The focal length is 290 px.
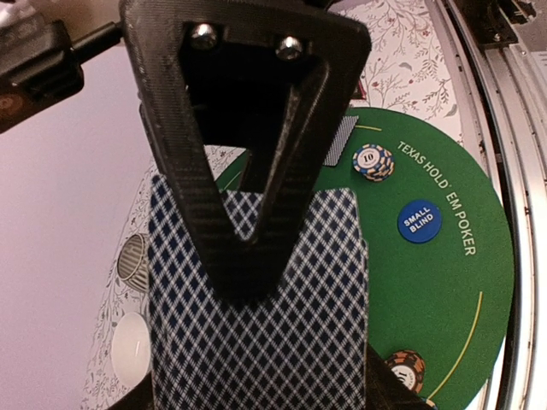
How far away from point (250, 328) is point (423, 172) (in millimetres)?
305

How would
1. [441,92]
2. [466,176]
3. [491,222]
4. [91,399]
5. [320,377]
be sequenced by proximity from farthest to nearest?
[91,399] → [441,92] → [466,176] → [491,222] → [320,377]

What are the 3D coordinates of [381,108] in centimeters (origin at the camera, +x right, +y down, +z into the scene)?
(15.4, -13.0, 37.3)

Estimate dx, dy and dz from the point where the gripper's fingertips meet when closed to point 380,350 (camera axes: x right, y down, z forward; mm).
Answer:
(107, 94, 152)

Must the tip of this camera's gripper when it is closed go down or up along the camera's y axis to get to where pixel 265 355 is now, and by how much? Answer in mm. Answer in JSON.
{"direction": "up", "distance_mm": 18}

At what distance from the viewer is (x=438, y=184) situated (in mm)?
283

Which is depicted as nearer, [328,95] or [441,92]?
[328,95]

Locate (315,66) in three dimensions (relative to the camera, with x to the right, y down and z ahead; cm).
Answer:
(1.1, -3.4, 6.8)

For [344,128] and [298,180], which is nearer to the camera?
[298,180]

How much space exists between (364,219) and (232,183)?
240mm

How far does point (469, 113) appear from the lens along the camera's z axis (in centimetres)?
30.2

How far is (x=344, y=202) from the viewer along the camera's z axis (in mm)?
75

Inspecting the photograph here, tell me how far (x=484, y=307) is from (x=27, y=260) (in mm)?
751

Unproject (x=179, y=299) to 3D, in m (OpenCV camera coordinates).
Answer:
(-0.020, 0.021, 0.059)

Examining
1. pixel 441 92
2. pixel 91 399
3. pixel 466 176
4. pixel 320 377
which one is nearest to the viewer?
pixel 320 377

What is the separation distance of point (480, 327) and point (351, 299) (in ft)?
0.783

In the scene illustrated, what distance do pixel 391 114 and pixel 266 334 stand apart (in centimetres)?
37.1

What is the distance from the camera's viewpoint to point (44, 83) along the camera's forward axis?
7.5 centimetres

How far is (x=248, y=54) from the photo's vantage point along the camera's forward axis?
64 millimetres

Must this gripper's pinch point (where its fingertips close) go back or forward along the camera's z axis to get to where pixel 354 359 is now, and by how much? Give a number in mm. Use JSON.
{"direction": "back", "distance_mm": 35}

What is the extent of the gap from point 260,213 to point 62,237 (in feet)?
2.147

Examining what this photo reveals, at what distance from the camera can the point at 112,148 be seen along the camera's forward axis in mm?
645

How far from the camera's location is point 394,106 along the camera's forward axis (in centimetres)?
36.5

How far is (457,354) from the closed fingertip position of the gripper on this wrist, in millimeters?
218

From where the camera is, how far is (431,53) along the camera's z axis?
0.364m

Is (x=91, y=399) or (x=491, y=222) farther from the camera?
(x=91, y=399)

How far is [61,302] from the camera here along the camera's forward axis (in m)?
0.507
